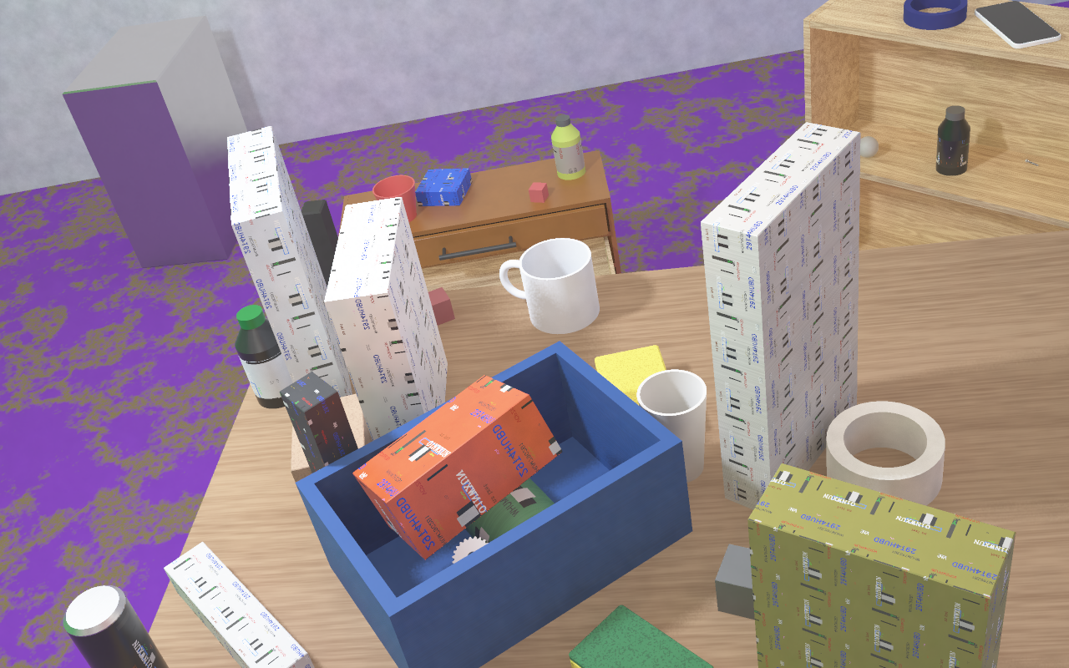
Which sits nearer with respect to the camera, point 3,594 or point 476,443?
point 476,443

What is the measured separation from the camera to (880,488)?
102.9 cm

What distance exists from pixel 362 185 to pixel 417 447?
8.107 feet

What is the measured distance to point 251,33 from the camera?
3470 mm

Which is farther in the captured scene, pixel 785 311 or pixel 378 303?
pixel 378 303

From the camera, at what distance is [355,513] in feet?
3.551

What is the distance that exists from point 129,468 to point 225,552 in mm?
1486

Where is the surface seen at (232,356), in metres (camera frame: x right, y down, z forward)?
(-0.754, 0.057, 2.790)

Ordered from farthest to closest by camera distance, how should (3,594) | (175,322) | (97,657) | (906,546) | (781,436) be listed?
(175,322) → (3,594) → (781,436) → (97,657) → (906,546)

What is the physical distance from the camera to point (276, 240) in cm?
112.6

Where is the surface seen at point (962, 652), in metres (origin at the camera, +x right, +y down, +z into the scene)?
(0.289, 0.215, 0.754)

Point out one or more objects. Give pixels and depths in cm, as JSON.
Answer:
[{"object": "block", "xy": [441, 306], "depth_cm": 139.4}]

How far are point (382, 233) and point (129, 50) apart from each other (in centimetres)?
221.5

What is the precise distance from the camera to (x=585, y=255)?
53.40 inches

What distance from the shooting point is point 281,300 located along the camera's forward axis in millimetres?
1166

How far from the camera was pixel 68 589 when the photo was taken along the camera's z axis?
88.55 inches

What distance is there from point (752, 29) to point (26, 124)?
2353 mm

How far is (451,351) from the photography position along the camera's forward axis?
1.361m
